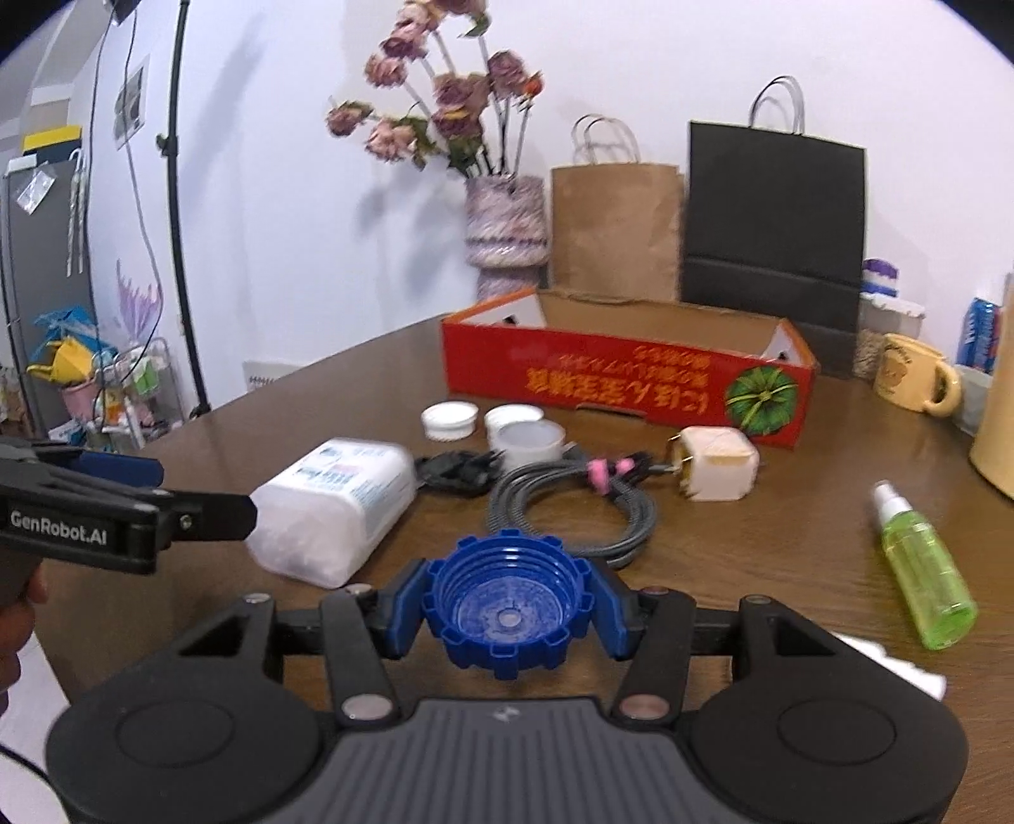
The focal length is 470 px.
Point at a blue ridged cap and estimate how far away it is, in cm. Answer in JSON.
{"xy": [508, 599], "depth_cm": 13.5}
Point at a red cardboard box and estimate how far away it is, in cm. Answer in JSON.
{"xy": [677, 364], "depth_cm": 34.9}
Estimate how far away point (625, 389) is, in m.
0.379
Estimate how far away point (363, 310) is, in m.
0.984
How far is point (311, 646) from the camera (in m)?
0.090
